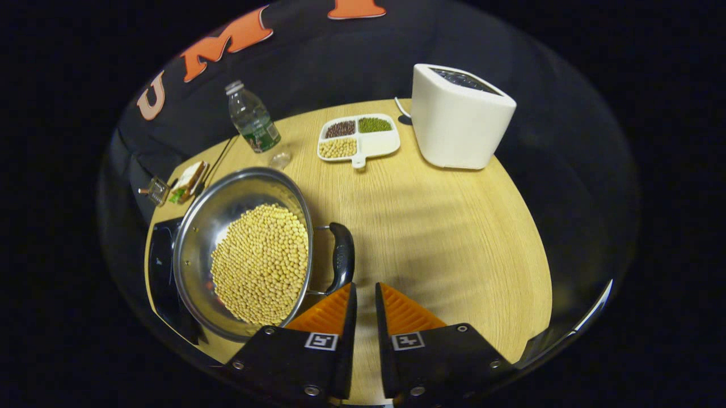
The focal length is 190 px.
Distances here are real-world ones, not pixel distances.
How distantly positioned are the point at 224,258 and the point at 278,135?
27.1 cm

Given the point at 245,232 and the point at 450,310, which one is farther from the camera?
the point at 245,232

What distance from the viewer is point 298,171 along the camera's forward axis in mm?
327

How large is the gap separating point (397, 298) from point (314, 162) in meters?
0.305

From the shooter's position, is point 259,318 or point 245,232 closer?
point 259,318

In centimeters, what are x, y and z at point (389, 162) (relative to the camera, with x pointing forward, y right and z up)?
(30.6, 4.5, 9.2)

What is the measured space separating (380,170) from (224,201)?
0.279 m

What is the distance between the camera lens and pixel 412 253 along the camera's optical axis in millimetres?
214

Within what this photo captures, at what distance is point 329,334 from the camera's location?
0.065m

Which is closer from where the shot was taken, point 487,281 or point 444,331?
point 444,331

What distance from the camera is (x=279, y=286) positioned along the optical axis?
0.645 feet

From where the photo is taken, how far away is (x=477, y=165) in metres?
0.251

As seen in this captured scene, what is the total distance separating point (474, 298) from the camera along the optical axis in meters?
0.167

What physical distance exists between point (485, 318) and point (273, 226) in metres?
0.330

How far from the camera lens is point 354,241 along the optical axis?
235mm

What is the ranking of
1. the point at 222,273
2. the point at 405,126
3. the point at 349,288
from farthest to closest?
1. the point at 405,126
2. the point at 222,273
3. the point at 349,288

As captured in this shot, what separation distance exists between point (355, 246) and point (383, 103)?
1.536 feet

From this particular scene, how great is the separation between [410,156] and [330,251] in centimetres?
22.8

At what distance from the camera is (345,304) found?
10.8 centimetres

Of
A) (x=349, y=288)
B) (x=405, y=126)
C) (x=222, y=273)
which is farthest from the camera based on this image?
(x=405, y=126)

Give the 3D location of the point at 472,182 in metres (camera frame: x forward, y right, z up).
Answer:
(0.261, 0.180, 0.050)

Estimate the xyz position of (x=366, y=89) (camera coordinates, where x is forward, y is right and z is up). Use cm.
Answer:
(43.1, 0.7, 39.9)

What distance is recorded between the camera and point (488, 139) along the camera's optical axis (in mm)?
197
